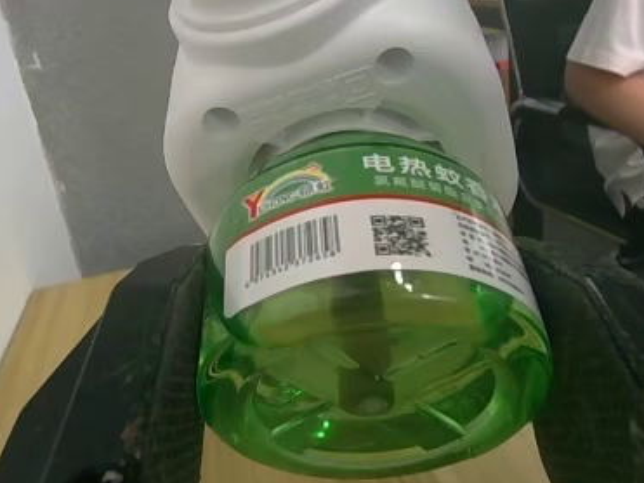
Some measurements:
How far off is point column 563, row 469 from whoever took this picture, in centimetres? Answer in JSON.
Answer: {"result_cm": 7.8}
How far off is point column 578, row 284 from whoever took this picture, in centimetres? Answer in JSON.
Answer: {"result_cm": 7.3}
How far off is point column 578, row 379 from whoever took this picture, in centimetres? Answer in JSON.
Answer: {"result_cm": 7.2}
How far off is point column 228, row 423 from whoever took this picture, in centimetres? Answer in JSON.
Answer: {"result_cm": 7.9}
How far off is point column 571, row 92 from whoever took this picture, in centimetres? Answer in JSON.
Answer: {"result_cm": 90.0}
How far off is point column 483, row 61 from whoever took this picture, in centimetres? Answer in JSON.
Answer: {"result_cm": 9.5}
